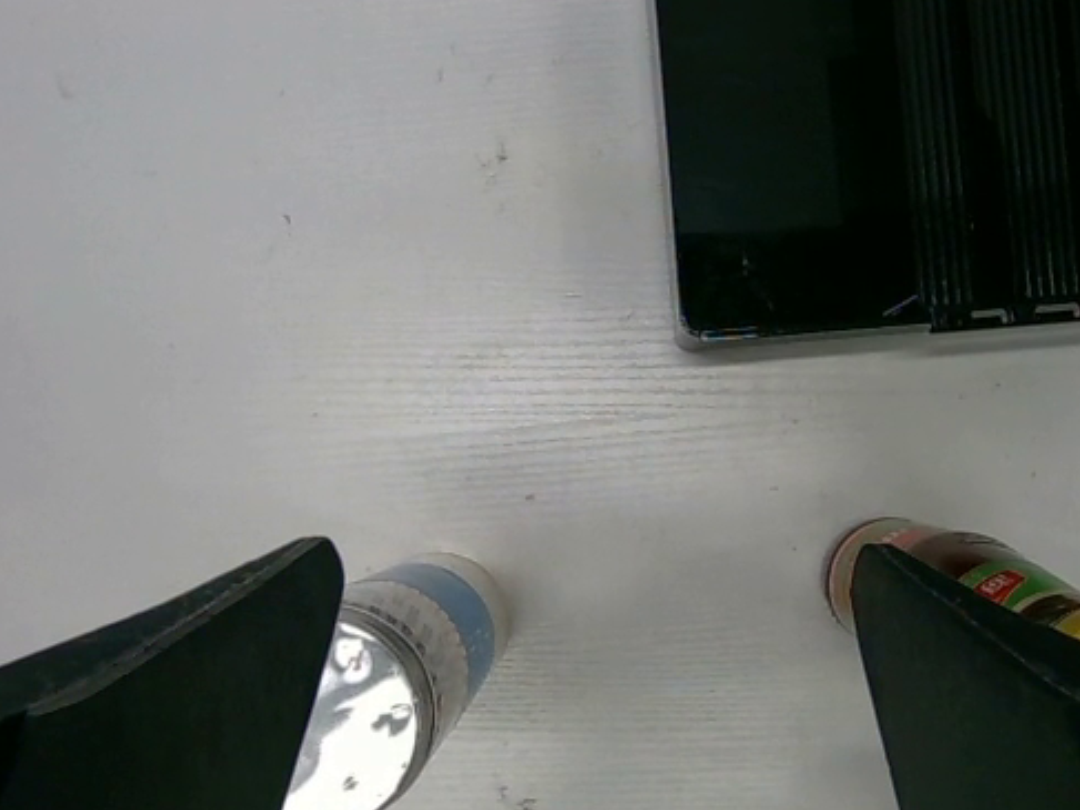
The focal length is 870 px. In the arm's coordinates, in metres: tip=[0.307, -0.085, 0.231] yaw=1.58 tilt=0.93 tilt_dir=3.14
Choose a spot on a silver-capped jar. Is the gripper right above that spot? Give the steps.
Silver-capped jar: at (382, 677)
Spot straight below the gripper: (607, 525)
Offset right in the image ≈ -0.055 m
Offset up in the image ≈ -0.035 m
Image right, in the arm's axes = (cos(yaw), sin(yaw)) = (cos(1.58), sin(1.58)) = (-0.009, 1.000)
Image up, in the arm's axes = (-sin(yaw), cos(yaw)) = (-1.000, -0.009)
Move = offset right × image right + offset up × image up = -0.055 × (-0.009, 1.000) + (-0.035) × (-1.000, -0.009) = (0.035, -0.055) m
Goal = tip + move = (0.307, -0.085) + (0.035, -0.055) = (0.342, -0.140) m
Distance to move = √(0.035² + (-0.055)²) = 0.065 m
Lined up (within 0.02 m)? 0.065 ≥ 0.02, so no
